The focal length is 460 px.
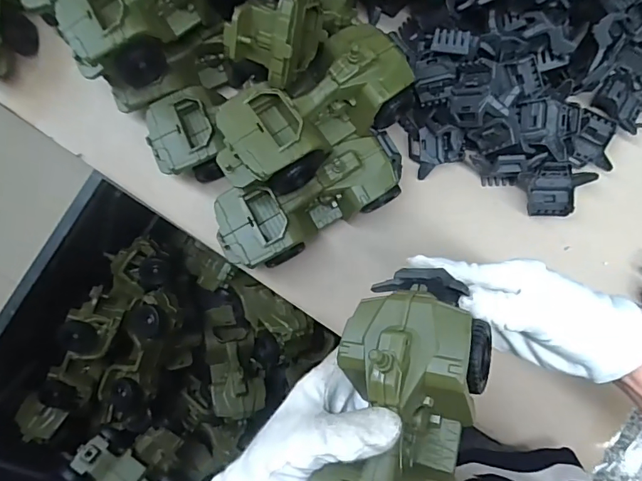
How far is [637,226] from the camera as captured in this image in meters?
0.459

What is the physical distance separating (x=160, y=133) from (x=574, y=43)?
0.398m

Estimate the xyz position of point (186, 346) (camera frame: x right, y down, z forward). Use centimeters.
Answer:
(-20.4, 16.1, 69.9)

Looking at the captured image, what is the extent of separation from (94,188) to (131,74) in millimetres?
205

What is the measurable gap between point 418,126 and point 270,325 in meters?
0.315

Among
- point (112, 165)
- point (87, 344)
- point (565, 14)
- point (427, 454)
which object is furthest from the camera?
point (87, 344)

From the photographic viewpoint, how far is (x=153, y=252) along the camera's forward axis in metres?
0.679

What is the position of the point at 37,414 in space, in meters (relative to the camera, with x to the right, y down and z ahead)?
(-0.409, 0.252, 0.666)

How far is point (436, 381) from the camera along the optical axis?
0.843 ft

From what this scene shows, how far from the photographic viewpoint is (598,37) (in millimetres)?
401

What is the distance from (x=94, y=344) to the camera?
2.052 ft

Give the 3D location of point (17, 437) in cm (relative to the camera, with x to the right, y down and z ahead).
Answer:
(-44.3, 28.8, 67.4)

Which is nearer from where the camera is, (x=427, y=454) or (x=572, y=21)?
(x=427, y=454)

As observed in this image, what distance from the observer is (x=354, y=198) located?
43.0 cm

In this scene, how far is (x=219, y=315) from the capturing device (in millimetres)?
736

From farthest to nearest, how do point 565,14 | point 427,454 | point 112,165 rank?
point 112,165, point 565,14, point 427,454

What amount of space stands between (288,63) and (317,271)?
0.705 ft

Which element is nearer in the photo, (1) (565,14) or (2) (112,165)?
(1) (565,14)

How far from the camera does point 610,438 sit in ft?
1.435

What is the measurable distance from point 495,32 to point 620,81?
0.470 ft

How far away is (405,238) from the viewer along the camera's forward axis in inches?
19.14

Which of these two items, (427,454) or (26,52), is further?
(26,52)

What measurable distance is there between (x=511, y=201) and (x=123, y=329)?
51.2 cm
